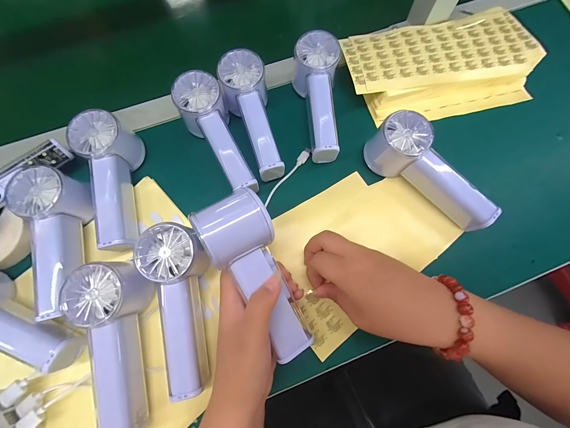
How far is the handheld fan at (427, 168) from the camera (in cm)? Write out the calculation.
Endpoints: (379, 127), (494, 221)
Actual size ≈ 16.7 cm
Size in pixels = √((494 - 379)² + (221 - 127)²) = 149 px
Focal length ≈ 260 px
Distance from the camera = focal length · actual size / size in pixels = 260 · 16.7 / 149 = 29.1 cm
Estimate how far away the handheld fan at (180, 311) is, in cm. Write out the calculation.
Endpoints: (157, 223), (201, 392)
Actual size ≈ 16.4 cm
Size in pixels = √((201 - 157)² + (392 - 223)²) = 175 px
Distance from the camera = focal length · actual size / size in pixels = 260 · 16.4 / 175 = 24.4 cm
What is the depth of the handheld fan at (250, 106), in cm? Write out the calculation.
Endpoints: (233, 49), (275, 178)
Actual size ≈ 16.9 cm
Size in pixels = √((275 - 233)² + (178 - 49)²) = 136 px
Distance from the camera = focal length · actual size / size in pixels = 260 · 16.9 / 136 = 32.3 cm
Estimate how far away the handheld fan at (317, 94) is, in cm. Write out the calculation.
Endpoints: (316, 30), (316, 163)
Actual size ≈ 16.5 cm
Size in pixels = 163 - 30 = 133 px
Distance from the camera = focal length · actual size / size in pixels = 260 · 16.5 / 133 = 32.3 cm
